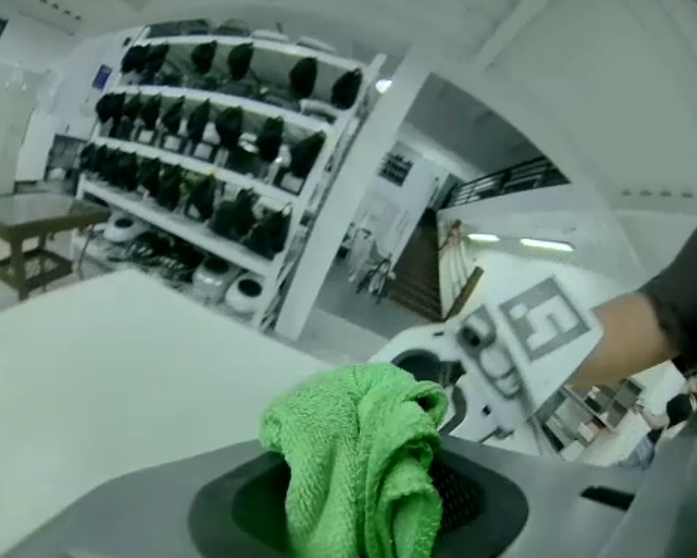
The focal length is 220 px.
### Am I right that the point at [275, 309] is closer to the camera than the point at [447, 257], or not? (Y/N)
Y.

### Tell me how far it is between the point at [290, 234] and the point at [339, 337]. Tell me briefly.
approx 1.15 m

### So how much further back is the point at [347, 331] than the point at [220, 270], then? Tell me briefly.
Just about 0.49 m.

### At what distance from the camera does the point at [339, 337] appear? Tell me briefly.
About 2.05 m from the camera.

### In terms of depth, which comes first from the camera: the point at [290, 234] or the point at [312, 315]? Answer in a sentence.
The point at [290, 234] sits closer.

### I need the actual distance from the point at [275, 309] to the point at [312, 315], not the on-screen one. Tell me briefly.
Close to 0.34 m.

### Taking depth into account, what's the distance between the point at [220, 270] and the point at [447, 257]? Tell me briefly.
Roughly 4.97 m in a straight line.

